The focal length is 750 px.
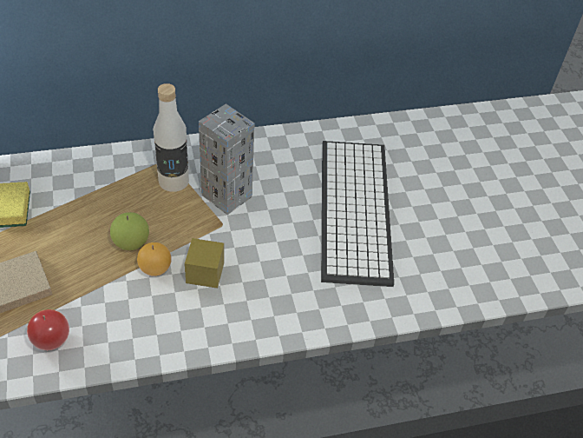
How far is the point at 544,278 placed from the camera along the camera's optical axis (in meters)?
1.38

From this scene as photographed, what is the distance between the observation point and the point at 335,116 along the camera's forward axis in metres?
1.91

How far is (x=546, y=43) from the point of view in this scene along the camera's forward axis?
1.88 m

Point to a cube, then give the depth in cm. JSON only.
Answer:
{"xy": [204, 262], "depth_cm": 128.6}

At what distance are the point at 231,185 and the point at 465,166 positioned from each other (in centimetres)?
50.8

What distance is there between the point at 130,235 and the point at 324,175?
411 mm

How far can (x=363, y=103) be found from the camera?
6.220 feet

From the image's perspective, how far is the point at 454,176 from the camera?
1.54 m

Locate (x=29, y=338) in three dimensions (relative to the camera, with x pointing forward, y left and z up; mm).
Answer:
(1191, 417, -190)

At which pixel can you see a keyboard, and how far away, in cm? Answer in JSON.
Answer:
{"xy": [355, 215], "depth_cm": 143.3}

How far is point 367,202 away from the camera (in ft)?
4.78

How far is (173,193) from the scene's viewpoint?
146.4 cm

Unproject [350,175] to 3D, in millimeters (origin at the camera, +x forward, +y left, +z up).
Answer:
(1503, -119, 88)

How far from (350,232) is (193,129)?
23.66 inches

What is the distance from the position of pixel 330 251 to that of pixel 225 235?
19.7cm

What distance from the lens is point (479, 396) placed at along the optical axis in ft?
6.28
